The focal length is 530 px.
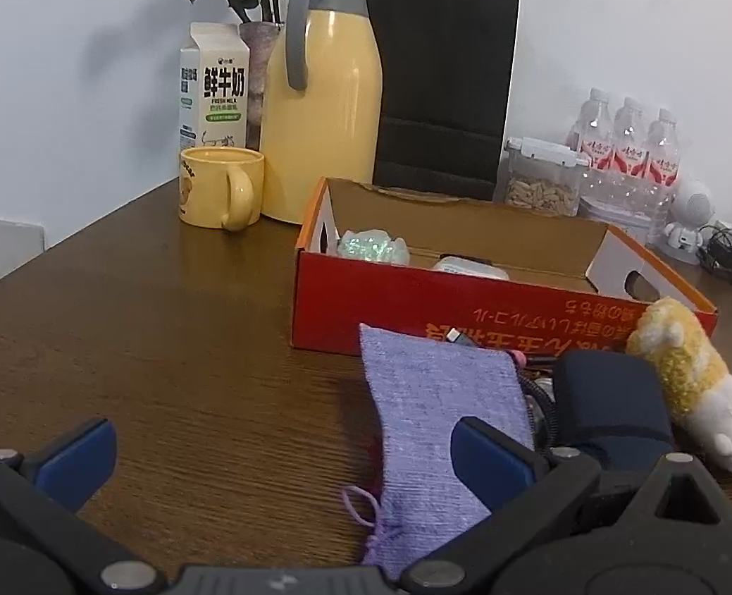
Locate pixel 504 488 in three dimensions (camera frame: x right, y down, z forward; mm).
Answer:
(33, 43, 113)

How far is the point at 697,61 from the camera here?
0.69 meters

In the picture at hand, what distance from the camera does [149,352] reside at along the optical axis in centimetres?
32.4

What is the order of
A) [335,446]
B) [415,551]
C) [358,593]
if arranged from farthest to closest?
[335,446]
[415,551]
[358,593]

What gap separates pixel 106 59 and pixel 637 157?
89.7 centimetres

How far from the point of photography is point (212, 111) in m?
0.63

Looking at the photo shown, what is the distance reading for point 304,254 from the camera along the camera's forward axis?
32.6 cm

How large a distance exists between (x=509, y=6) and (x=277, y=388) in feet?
1.88

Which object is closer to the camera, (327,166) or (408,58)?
(327,166)

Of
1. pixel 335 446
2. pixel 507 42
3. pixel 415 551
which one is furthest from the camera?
pixel 507 42

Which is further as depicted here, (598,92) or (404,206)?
(598,92)

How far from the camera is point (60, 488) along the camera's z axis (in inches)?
3.82

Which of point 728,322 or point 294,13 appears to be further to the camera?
point 728,322

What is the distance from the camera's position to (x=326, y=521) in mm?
225

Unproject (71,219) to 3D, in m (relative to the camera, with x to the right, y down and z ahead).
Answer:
(-0.568, -0.153, 0.901)

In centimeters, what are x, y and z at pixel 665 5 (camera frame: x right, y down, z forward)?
(50.8, -45.9, 65.7)

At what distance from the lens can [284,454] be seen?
262 mm

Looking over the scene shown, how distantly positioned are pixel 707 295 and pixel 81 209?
3.496 feet

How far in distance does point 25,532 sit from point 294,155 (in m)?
0.54

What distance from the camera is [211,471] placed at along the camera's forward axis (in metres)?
0.24

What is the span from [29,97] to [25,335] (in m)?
0.76

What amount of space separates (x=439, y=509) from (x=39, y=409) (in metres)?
0.22

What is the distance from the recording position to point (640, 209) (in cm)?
74.2
